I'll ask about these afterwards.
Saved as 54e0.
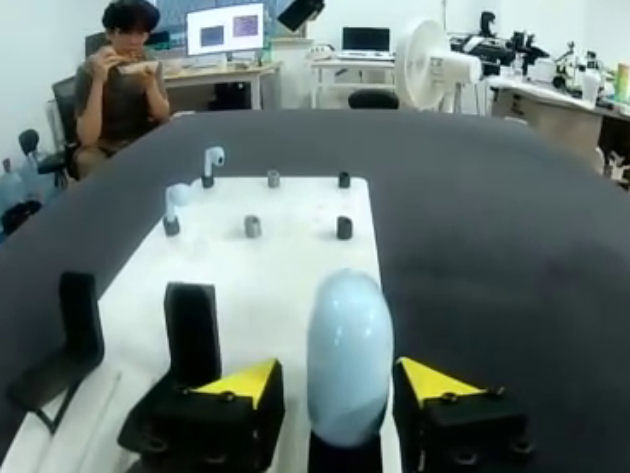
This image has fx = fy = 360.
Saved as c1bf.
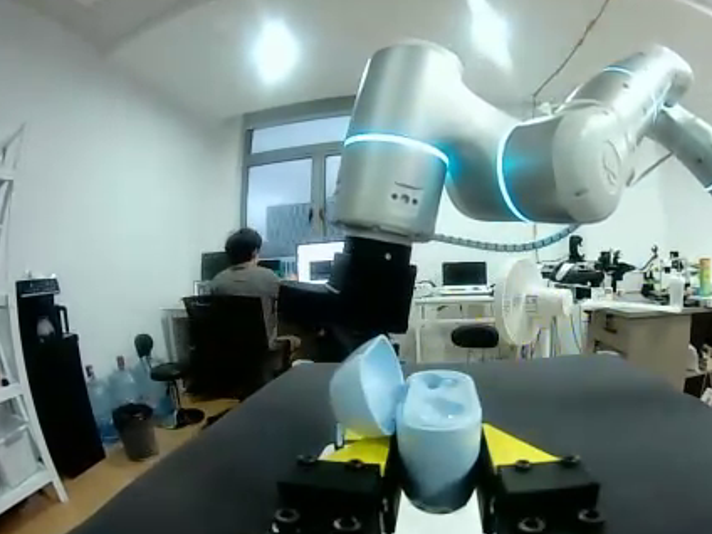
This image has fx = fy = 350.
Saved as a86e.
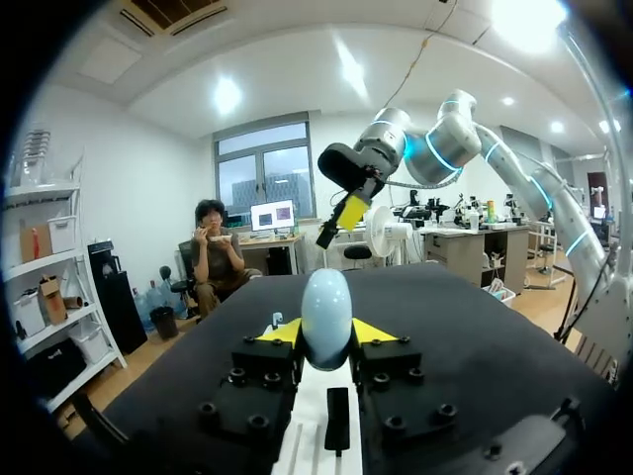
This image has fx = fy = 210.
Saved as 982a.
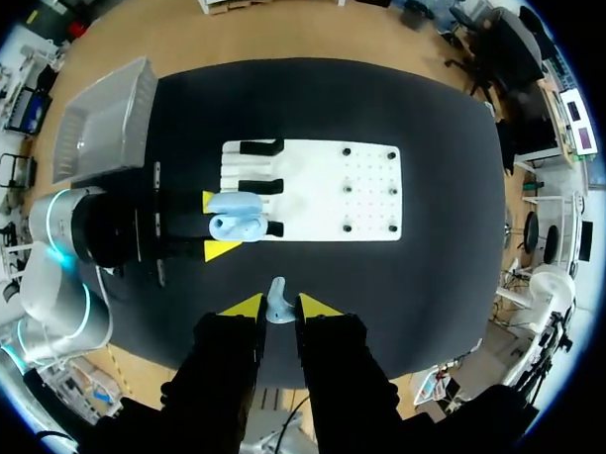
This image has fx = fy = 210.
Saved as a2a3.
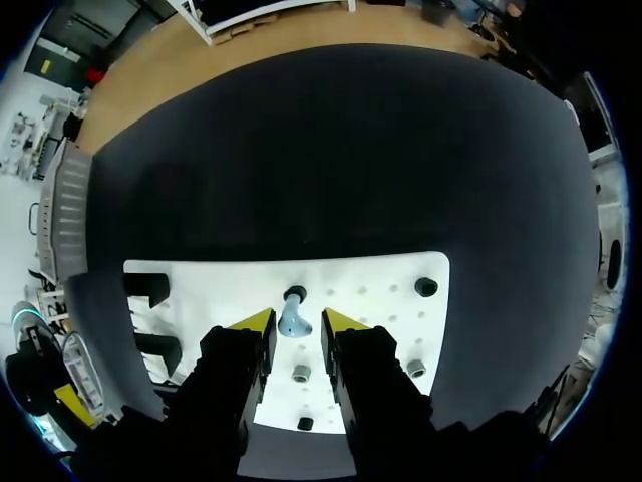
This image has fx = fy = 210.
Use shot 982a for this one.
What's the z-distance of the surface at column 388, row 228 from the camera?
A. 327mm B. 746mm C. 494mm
A. 327mm

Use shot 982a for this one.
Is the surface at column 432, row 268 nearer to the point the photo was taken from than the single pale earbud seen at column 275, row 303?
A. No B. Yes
A. No

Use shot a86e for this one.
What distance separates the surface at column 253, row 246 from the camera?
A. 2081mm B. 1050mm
A. 2081mm

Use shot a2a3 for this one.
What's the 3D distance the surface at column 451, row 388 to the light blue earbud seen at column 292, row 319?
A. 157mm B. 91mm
A. 157mm

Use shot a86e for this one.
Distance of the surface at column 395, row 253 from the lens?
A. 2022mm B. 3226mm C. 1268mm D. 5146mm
C. 1268mm

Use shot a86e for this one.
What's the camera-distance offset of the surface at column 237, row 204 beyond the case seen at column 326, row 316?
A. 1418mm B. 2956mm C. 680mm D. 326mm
B. 2956mm

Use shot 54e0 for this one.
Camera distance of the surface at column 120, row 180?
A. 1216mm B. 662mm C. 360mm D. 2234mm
C. 360mm

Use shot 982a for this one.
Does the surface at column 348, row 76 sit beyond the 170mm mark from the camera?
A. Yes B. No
A. Yes

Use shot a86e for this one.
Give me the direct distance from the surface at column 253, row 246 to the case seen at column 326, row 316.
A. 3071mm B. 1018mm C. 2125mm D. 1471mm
C. 2125mm

